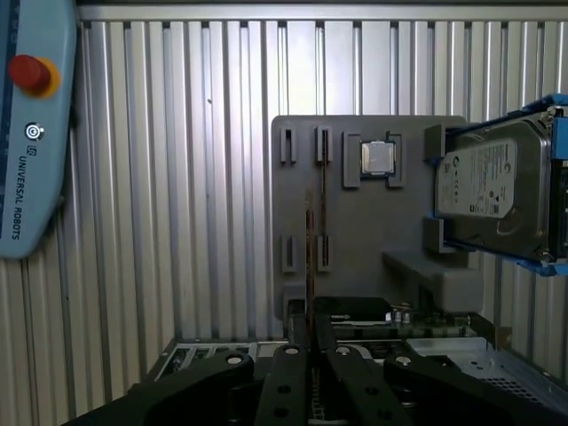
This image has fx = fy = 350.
If the wrist camera rolled 180 degrees about its lens axis, on which side of the teach pendant would the small square chip near (377, 159) appear, right or left?
left
After rotating the photo 90 degrees counterclockwise, is the teach pendant lower or higher than the small square chip near (377, 159)?
lower
